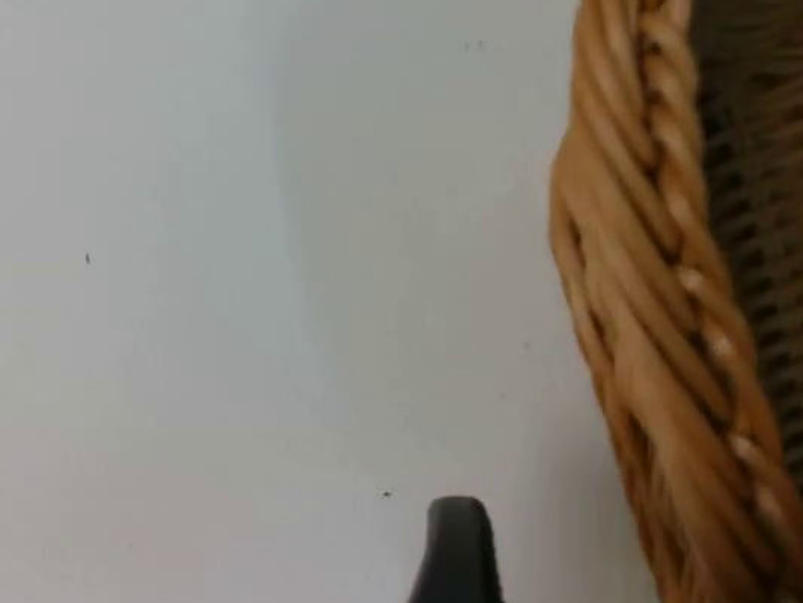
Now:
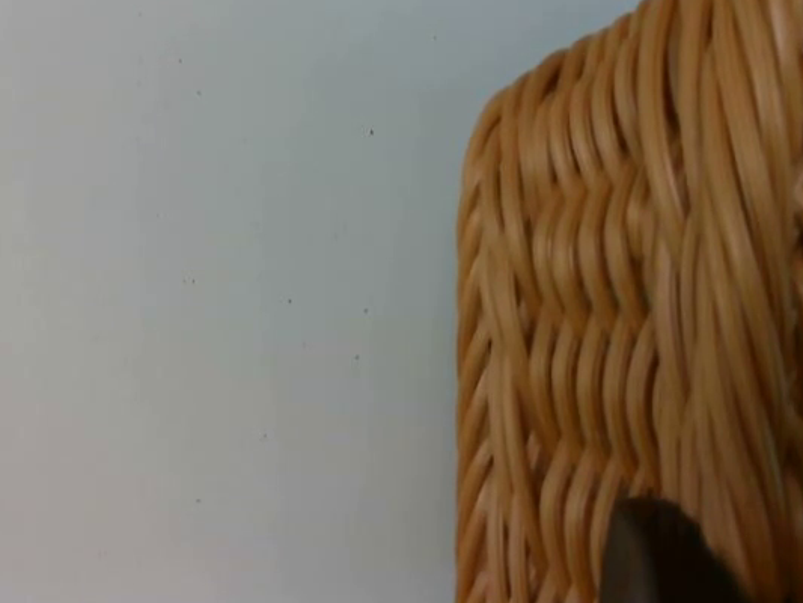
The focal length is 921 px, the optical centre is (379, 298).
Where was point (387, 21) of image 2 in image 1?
out of view
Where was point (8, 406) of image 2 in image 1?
[263, 232]
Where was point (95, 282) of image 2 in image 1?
[355, 53]
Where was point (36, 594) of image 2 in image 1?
[332, 477]
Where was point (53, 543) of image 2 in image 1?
[345, 410]
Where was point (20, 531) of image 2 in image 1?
[300, 396]
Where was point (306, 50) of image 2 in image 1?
out of view
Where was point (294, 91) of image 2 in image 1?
out of view
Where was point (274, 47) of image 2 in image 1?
out of view
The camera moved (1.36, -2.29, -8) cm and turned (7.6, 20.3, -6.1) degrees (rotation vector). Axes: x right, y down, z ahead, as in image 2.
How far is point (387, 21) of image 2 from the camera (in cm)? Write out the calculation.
In image 1: out of view, so can't triangulate
Depth by eye: about 31.6 cm
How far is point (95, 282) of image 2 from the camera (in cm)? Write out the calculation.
In image 1: (355, 53)
Lens distortion: small
Corrected for the turn = (355, 53) rotated by (-7.6, -20.3, 6.1) degrees = (38, 149)
Disparity in y = 149 - 282 = -133 px
Pixels from centre = 149 - 298 = -149 px
Depth = (focal length * move down - pixels from centre * move ahead) / disparity = (921 * (-2.29) - (-149) * (-8)) / (-133) = (-2109.09 - 1192) / (-133) = -3301.09 / (-133) = 24.8 cm
